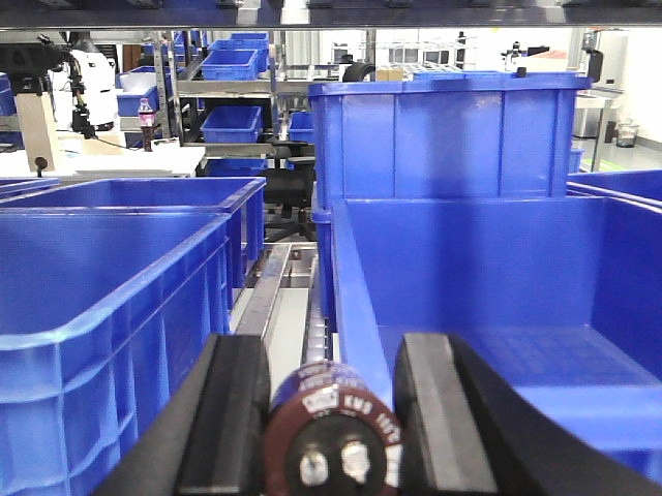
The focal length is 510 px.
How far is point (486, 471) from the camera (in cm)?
7.8
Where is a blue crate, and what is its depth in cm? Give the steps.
Position in the image: (479, 136)
Opposite edges: (316, 146), (570, 132)
Size in the image = √((570 - 316)² + (146 - 132)²) = 254 px
True size ≈ 31.8 cm
Depth = focal length · true size / size in the image = 510 · 31.8 / 254 = 63.9 cm
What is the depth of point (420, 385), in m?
0.097
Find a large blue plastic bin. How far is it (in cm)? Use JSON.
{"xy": [235, 196], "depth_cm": 73.6}
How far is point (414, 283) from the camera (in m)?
0.630
